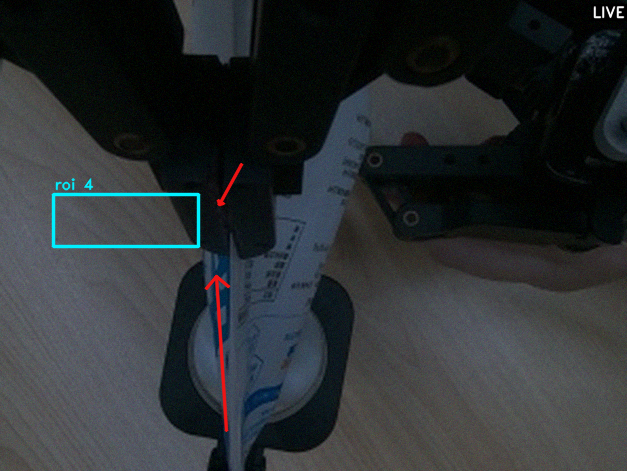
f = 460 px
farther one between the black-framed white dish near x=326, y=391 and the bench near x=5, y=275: The bench.
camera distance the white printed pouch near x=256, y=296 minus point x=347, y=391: -12.5 cm.
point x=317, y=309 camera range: 18.9 cm.
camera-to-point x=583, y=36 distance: 15.6 cm.
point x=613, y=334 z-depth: 28.7 cm.
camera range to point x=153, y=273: 26.3 cm.
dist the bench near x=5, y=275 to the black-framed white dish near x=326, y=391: 20.1 cm.
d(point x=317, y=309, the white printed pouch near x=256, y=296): 5.0 cm.
